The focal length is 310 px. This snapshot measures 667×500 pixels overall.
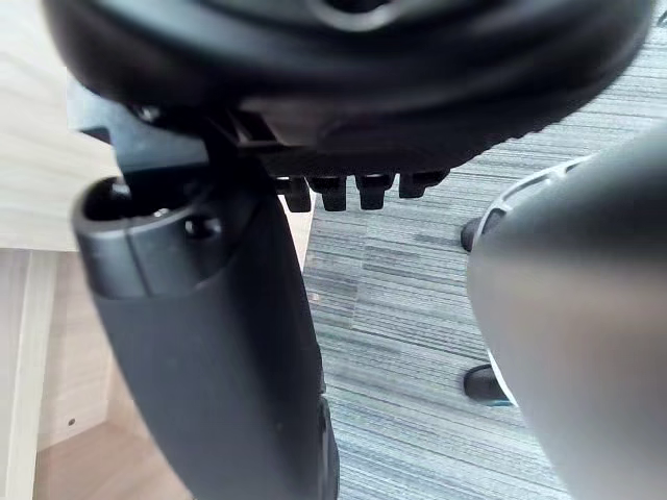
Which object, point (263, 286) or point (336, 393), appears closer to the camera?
point (263, 286)

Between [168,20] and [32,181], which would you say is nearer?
[168,20]

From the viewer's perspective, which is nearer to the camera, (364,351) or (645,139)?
(645,139)

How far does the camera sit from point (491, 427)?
1.773 feet

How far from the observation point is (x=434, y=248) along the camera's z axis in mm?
572

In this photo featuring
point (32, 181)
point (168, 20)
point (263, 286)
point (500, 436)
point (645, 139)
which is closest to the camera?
point (168, 20)

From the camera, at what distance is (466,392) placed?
551mm

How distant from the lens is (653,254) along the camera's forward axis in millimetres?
77

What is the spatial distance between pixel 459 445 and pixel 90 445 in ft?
2.179

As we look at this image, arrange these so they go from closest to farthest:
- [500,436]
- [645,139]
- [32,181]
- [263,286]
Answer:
[263,286] → [645,139] → [32,181] → [500,436]

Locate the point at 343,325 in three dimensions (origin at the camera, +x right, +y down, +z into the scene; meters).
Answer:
(0.007, 0.140, 0.609)

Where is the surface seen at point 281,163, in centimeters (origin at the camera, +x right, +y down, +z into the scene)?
(-1.3, -2.1, 7.2)

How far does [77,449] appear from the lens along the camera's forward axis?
1.799ft

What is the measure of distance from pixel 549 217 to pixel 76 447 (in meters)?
0.789

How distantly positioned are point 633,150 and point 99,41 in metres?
0.131

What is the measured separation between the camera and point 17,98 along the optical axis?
0.645 ft

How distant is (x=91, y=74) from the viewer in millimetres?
46

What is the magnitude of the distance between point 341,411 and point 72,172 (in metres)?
0.565

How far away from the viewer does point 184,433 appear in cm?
6.5

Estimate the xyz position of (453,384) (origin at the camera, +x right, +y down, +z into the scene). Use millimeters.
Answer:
(202, 233, 557)

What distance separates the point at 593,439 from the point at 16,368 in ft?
0.980

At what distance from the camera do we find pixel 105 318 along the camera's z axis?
55mm

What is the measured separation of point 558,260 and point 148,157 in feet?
0.392
